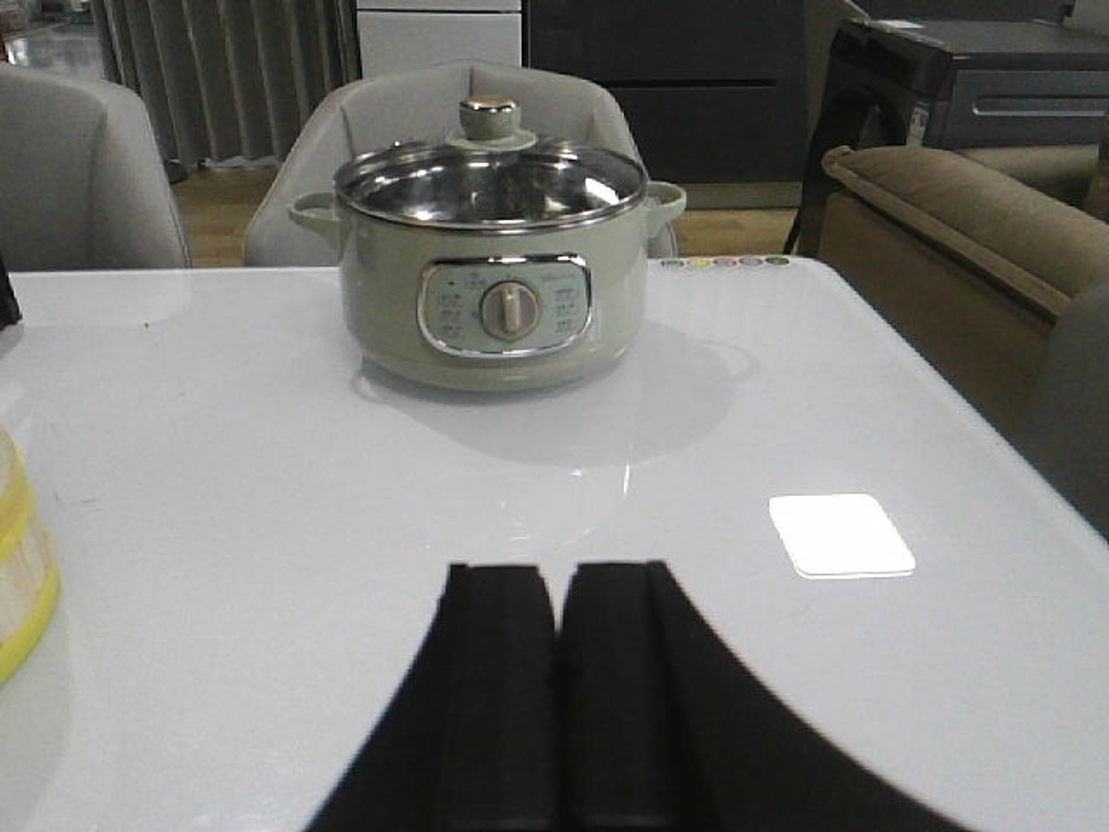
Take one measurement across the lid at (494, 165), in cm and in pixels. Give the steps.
True size ≈ 23.3 cm
Edges: (345, 165), (640, 165)
Apparent size = 640 - 345 = 295 px
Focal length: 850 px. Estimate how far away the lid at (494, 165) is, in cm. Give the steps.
Distance from the camera = focal length · true size / apparent size = 850 · 23.3 / 295 = 67.1 cm
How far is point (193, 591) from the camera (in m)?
0.465
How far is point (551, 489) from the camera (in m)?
0.545
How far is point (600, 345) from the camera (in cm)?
63.3
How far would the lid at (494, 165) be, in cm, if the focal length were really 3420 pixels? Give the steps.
Distance from the camera = focal length · true size / apparent size = 3420 · 23.3 / 295 = 270.1 cm
